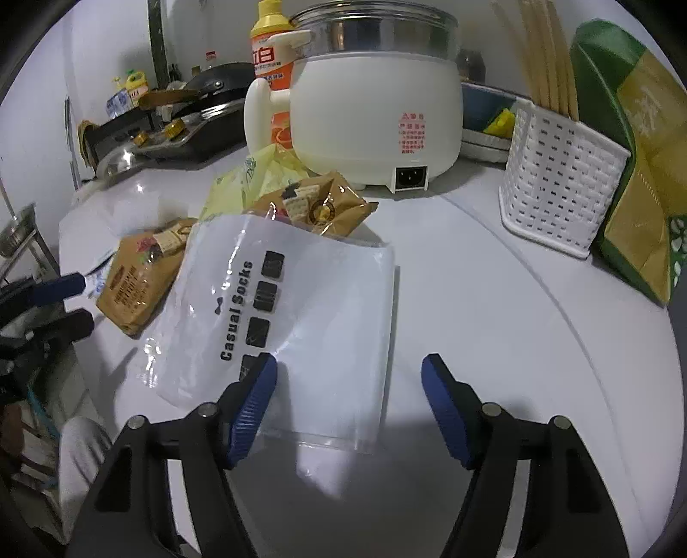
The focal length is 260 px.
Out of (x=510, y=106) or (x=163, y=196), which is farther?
(x=163, y=196)

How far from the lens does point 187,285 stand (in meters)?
0.128

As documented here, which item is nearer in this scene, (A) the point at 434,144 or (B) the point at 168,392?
(B) the point at 168,392

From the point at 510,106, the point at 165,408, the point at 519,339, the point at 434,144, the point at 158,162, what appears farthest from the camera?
the point at 158,162

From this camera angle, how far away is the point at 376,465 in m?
0.094

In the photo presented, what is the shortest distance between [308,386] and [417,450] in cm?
5.9

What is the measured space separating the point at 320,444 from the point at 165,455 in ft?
0.219

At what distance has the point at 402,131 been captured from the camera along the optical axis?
18.1 centimetres

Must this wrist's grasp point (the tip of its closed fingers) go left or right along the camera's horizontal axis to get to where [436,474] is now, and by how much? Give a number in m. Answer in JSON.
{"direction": "right", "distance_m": 0.038}

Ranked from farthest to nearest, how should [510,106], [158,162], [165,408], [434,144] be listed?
1. [158,162]
2. [510,106]
3. [434,144]
4. [165,408]

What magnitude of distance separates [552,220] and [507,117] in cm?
16.4

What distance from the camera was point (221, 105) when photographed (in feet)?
1.210

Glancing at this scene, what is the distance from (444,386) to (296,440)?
0.226ft

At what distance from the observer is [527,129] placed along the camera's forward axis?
0.459 ft

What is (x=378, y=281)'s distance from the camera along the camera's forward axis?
0.141 m

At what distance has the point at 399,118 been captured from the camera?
0.174 meters

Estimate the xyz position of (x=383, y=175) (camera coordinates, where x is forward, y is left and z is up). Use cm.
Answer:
(21.5, -3.1, 9.8)

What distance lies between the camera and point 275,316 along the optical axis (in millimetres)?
127

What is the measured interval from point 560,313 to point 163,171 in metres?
0.631

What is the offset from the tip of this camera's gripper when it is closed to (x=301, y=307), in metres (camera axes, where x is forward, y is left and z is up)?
(0.003, 0.025, 0.026)

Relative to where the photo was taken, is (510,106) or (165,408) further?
(510,106)

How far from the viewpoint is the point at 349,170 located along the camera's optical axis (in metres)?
0.220

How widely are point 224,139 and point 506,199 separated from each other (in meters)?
0.456

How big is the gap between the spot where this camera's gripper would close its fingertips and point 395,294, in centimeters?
5.2

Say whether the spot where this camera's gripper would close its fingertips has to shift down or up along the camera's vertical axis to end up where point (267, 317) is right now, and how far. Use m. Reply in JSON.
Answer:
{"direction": "up", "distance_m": 0.021}

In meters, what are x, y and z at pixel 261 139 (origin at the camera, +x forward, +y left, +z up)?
(0.225, 0.087, 0.148)

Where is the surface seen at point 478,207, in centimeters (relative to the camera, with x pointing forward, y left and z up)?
(22.6, -12.8, 7.7)
